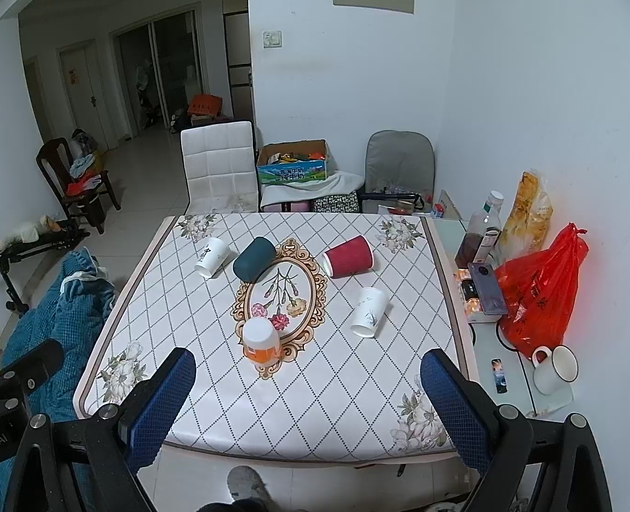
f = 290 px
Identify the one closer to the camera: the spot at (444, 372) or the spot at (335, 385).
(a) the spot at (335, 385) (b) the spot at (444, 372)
(b) the spot at (444, 372)
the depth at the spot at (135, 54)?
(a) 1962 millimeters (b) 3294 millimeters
(b) 3294 millimeters
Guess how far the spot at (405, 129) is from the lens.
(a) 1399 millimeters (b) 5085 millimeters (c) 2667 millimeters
(a) 1399 millimeters
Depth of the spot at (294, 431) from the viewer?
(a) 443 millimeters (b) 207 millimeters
(a) 443 millimeters
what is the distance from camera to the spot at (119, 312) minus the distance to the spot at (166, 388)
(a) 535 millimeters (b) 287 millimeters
(a) 535 millimeters
